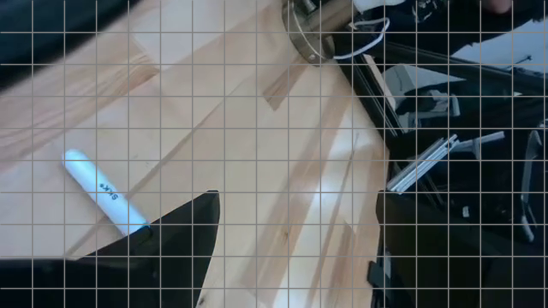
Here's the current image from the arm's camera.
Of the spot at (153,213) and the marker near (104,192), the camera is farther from the spot at (153,213).
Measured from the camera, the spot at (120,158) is 16 centimeters away.
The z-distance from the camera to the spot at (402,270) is 9 centimeters.
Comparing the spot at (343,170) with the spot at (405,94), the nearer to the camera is the spot at (343,170).
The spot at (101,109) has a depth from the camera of 16 centimeters.
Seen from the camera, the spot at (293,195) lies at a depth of 27 centimeters.
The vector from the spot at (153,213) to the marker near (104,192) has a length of 3 centimeters.
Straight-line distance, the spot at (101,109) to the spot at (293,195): 17 centimeters.
